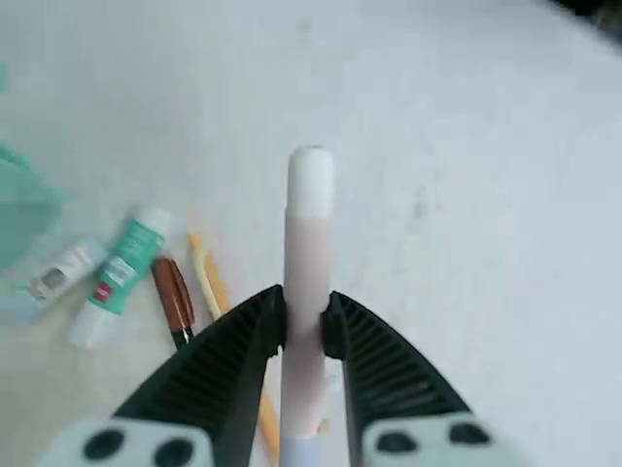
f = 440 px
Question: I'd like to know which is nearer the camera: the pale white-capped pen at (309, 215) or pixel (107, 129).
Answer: Should be the pale white-capped pen at (309, 215).

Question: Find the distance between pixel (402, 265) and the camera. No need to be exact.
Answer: It's about 28 centimeters away.

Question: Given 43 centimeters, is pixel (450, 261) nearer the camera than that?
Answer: Yes.

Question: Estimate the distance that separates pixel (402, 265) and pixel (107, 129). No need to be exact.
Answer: About 19 centimeters.

